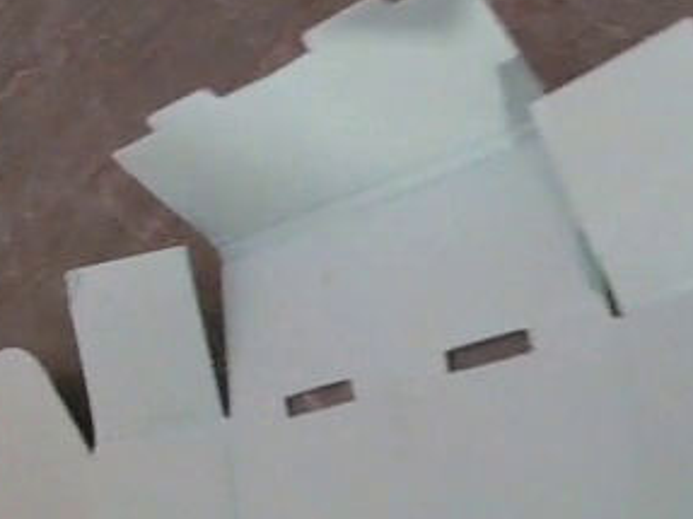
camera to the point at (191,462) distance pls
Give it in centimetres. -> about 24.1 centimetres
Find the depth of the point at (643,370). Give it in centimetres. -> about 17.8 centimetres
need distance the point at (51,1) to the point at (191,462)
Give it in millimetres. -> about 183 millimetres
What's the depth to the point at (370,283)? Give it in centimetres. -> about 22.3 centimetres
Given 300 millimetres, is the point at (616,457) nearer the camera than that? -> yes
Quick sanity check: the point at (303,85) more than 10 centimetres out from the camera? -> yes
